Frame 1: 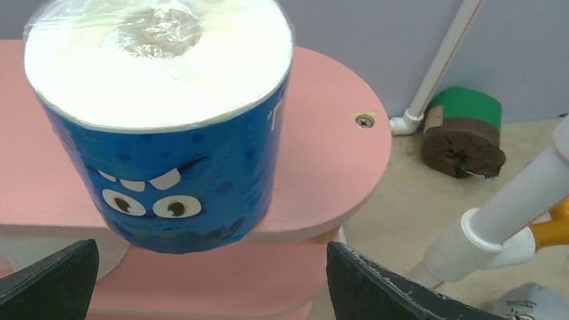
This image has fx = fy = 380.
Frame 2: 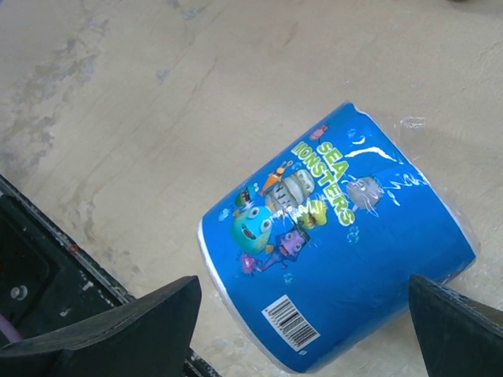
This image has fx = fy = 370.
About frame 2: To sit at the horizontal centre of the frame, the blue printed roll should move left.
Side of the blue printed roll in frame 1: left.
